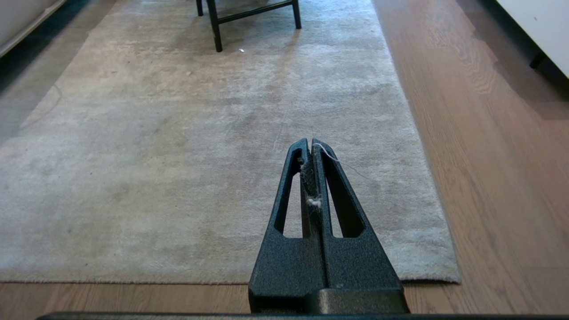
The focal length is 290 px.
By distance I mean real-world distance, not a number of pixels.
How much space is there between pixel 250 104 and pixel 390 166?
0.542 meters

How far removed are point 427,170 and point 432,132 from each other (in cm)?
16.9

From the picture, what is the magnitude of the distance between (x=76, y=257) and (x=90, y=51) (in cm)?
104.5

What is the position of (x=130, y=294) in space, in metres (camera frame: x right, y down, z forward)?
(-0.379, 0.314, 0.695)

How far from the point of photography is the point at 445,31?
130.4 cm

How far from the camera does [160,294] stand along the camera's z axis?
0.692m

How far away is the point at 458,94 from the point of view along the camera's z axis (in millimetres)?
1052

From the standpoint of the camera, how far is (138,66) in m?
1.245

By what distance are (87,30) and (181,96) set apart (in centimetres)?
82.4

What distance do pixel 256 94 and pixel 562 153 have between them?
102.7 centimetres

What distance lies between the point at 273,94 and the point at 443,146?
0.623 m

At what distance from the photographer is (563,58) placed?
93.2 cm

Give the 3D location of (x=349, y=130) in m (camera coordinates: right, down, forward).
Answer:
(0.219, -0.121, 0.968)

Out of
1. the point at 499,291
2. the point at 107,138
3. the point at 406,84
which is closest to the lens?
the point at 499,291

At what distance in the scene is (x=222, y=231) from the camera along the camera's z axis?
775 millimetres

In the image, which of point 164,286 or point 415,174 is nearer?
point 164,286

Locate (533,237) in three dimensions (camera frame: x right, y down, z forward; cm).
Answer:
(64.1, 18.3, 72.6)

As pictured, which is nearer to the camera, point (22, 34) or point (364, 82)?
point (364, 82)

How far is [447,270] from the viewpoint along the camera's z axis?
0.682m

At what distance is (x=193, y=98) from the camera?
1.103 meters

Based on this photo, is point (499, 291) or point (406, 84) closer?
point (499, 291)

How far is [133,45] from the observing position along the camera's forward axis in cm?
134.8

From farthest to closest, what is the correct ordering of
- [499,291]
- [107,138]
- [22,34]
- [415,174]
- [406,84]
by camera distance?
[22,34]
[406,84]
[107,138]
[415,174]
[499,291]
